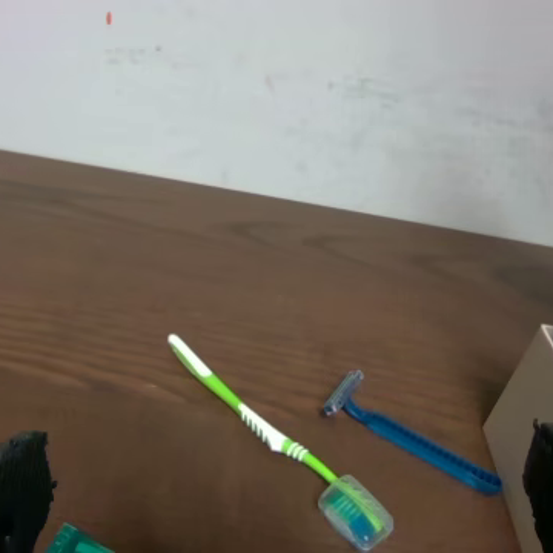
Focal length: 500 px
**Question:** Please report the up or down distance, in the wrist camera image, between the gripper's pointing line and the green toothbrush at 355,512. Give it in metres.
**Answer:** 0.152 m down in the tool frame.

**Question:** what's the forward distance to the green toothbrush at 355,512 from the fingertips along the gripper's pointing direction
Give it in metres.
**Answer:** Something like 0.108 m.

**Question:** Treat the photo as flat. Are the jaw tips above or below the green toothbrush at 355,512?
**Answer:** In the photo, the jaw tips are above the green toothbrush at 355,512.

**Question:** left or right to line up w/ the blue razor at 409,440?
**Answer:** Right, no doubt.

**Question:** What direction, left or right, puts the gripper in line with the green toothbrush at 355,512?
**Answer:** Pretty sure it's right.

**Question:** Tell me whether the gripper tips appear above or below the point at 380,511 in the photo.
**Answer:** The gripper tips appear above the point at 380,511 in the photo.

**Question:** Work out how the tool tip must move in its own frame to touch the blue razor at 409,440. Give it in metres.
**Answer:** The gripper should go 0.084 m right, 0.163 m down and 0.171 m forward.

